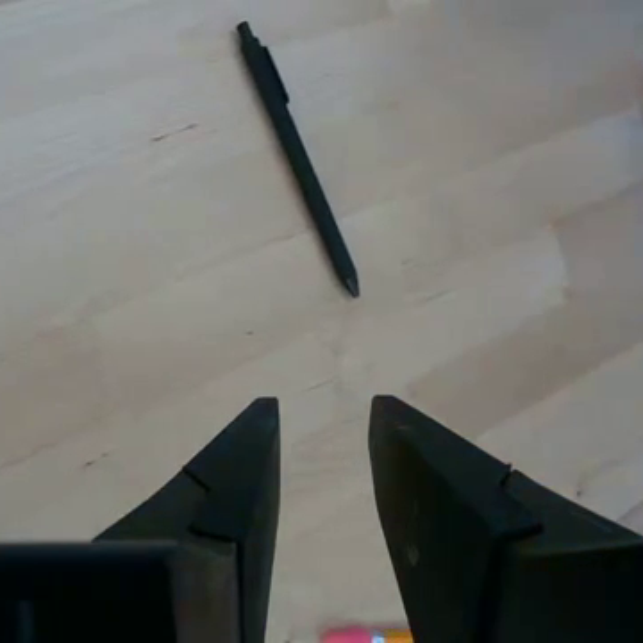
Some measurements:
How big a vertical shift, in the gripper's own frame, aims the gripper at the black pen at (256, 54) (centimetres)? Roughly is fine.
Answer:
8 up
In which lateral direction, left or right, does the black pen at (256, 54) sit relative to the gripper?
Answer:
left
Along the line the hand is pointing, how far ahead of the fingertips does the black pen at (256, 54) lie (centimetres)? Roughly is fine. Just the number.
Answer:
22
